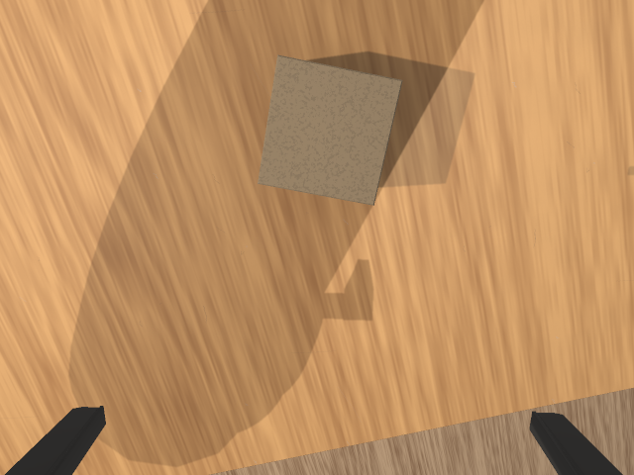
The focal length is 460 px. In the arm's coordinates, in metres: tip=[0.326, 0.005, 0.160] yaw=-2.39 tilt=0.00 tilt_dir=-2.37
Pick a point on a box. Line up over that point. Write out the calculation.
Box: pixel (328, 130)
Where the gripper would land: (318, 195)
Error right in the image ≈ 0.006 m
Error up in the image ≈ 0.052 m
Image right, in the arm's axes = (cos(yaw), sin(yaw)) = (cos(-2.39), sin(-2.39)) = (-0.731, -0.683)
Image up, in the arm's axes = (-sin(yaw), cos(yaw)) = (0.683, -0.731)
Move = error right · image right + error up · image up = 0.006 · (-0.731, -0.683) + 0.052 · (0.683, -0.731) = (0.031, -0.042) m
New position = tip + move = (0.326, 0.005) + (0.031, -0.042) = (0.357, -0.037) m
Distance to move = √(0.031² + (-0.042)²) = 0.052 m
Lined up to begin with (within 0.02 m)? 0.052 ≥ 0.02, so no
